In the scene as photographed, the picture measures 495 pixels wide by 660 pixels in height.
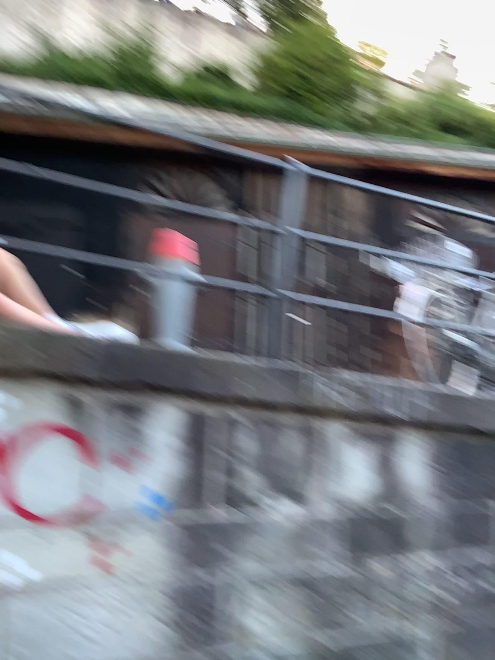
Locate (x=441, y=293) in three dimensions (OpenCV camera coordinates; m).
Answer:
(1.18, -0.22, 3.61)

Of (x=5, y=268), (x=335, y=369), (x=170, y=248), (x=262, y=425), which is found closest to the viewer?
(x=262, y=425)

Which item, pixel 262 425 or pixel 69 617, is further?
pixel 262 425

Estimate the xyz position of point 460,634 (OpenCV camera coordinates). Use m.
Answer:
(0.95, 1.36, 2.70)

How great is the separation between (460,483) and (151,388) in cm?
155

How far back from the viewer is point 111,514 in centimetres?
217

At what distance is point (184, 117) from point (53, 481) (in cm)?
160

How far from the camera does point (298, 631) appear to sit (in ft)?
7.87

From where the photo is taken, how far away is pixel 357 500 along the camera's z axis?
258 centimetres

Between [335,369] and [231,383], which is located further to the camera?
[335,369]

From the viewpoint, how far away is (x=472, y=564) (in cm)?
279

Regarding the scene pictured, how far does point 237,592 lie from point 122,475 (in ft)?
2.13

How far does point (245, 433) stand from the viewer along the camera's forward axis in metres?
2.41

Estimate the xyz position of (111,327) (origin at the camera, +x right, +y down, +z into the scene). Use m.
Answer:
(-0.52, -0.01, 2.29)

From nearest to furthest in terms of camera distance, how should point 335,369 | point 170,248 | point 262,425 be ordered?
point 262,425, point 335,369, point 170,248

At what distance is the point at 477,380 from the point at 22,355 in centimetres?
208

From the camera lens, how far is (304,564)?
96.4 inches

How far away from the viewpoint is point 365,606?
2.53m

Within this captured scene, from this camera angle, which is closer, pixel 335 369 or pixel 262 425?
pixel 262 425

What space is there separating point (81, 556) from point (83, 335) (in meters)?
0.78

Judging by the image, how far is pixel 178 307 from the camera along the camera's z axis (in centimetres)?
339

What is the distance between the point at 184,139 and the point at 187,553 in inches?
68.0

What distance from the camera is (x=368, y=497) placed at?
102 inches
